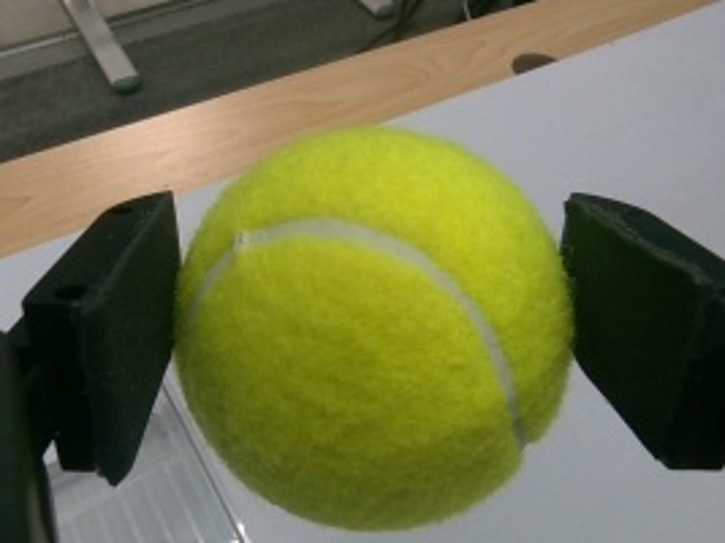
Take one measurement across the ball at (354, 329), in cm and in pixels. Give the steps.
Actual span: about 5.9 cm
Edges: (177, 329), (571, 329)
Span in pixels = 571 - 177 = 394 px
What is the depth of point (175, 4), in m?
1.76
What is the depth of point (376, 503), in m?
0.08
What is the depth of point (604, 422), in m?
0.28
